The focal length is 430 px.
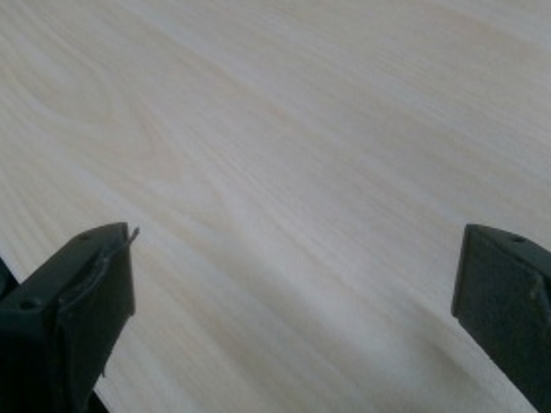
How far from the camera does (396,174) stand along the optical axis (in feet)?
0.472

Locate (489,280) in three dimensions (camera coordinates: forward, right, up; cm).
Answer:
(8.7, 4.3, -1.5)

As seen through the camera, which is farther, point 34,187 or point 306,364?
point 34,187

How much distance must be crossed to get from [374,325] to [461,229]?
1.59 inches

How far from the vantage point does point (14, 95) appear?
186 millimetres

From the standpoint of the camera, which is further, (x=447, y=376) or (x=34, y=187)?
(x=34, y=187)

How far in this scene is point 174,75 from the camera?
0.585 feet

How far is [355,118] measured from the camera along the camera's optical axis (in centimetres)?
15.7

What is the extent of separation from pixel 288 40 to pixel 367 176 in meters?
0.073

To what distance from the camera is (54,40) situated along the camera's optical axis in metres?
0.200

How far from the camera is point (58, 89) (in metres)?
0.183

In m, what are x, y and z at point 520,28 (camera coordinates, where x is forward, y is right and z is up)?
(0.166, 0.092, 0.067)

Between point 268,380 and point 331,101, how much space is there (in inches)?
3.97

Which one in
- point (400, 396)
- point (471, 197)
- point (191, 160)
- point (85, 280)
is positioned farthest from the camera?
point (191, 160)

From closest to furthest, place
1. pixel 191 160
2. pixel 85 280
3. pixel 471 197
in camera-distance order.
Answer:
pixel 85 280
pixel 471 197
pixel 191 160

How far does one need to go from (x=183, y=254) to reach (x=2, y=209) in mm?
77

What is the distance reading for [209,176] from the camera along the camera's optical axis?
0.153m

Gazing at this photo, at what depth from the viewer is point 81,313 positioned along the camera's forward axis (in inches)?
2.66

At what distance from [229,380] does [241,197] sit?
5.9 centimetres

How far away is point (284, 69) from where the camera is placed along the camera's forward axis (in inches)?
6.78

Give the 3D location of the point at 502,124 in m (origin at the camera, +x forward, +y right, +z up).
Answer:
(0.148, 0.076, 0.027)

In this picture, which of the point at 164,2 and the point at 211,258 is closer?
the point at 211,258

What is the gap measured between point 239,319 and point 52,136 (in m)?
0.112
